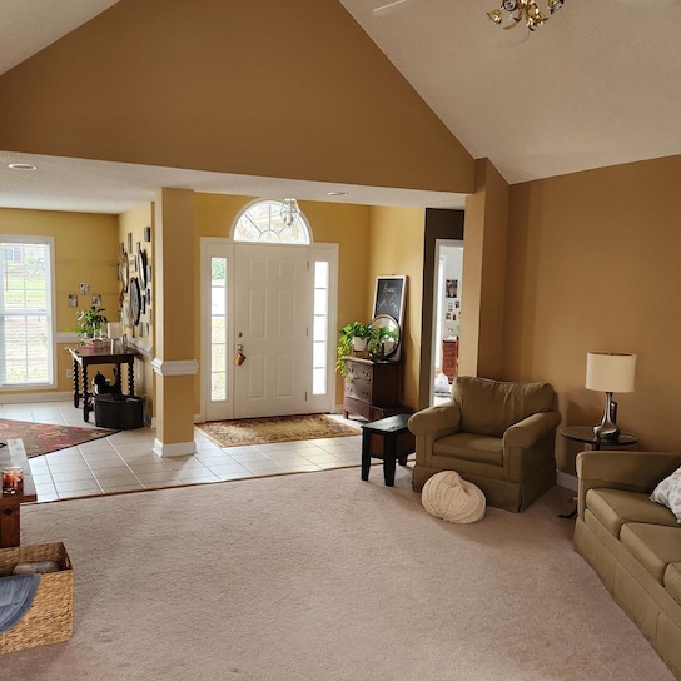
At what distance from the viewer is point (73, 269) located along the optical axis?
8.48 m

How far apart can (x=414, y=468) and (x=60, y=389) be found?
209 inches

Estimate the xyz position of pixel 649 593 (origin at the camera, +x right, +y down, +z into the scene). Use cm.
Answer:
(139, 114, 310)

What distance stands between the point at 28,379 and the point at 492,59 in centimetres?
657

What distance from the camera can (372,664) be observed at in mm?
2890

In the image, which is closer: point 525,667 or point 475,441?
point 525,667

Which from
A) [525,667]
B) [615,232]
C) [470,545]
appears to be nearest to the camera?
[525,667]

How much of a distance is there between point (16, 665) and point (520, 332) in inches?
173

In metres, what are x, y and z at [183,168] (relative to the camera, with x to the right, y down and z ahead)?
(-1.10, -1.20, 4.86)

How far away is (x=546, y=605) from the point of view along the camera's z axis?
3454 mm

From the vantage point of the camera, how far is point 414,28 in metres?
4.84

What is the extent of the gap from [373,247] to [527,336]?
9.63ft

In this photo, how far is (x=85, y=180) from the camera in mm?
5516

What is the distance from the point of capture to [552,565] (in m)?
3.94

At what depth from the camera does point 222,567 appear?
3788mm

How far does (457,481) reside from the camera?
4.64 m

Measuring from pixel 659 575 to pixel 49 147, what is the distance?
13.7 ft

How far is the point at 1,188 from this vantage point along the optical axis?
20.2 ft

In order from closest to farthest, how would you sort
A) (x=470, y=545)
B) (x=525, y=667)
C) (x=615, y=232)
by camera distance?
(x=525, y=667), (x=470, y=545), (x=615, y=232)

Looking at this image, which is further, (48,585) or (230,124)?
(230,124)

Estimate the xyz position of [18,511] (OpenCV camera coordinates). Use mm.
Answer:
(-1591, 844, 3374)

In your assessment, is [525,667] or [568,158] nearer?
[525,667]

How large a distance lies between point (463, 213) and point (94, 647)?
5503 millimetres
